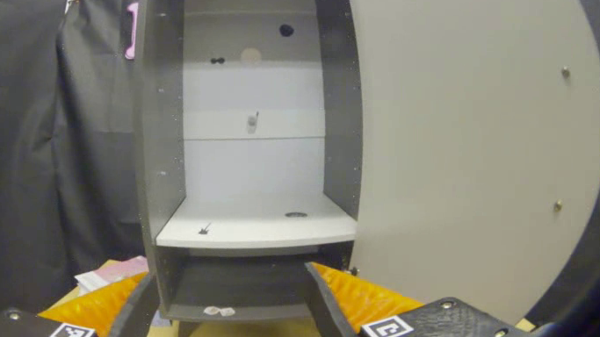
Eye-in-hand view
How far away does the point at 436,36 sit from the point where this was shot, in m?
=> 0.261 meters
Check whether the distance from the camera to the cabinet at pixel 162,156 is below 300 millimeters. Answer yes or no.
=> no
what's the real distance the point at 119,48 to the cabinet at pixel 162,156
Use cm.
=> 79.9 centimeters
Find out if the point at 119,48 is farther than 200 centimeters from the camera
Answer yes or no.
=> no
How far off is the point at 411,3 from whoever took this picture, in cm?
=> 27.9 centimeters
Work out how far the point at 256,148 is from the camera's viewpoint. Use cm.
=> 72.5 centimeters
